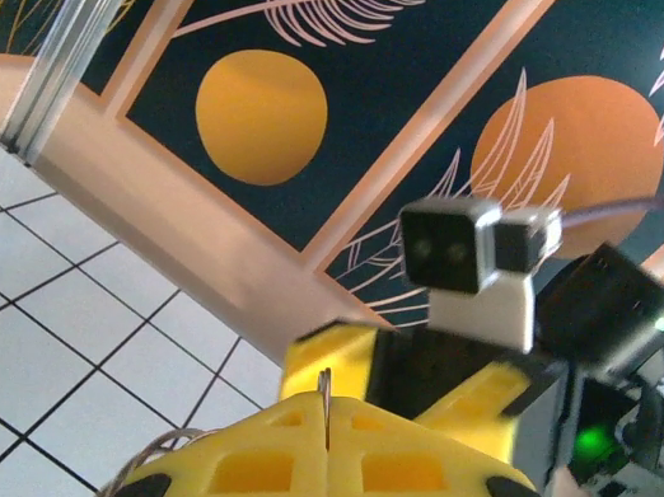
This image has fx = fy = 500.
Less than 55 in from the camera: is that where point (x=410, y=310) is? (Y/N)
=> Y
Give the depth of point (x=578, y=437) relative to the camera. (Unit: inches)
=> Roughly 11.8 in.
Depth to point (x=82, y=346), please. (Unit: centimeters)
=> About 47.5 cm.
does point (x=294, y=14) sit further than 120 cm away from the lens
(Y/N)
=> N
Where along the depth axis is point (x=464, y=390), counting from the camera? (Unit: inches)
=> I'd say 7.2 in.
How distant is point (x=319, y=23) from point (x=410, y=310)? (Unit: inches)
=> Just about 15.8 in.
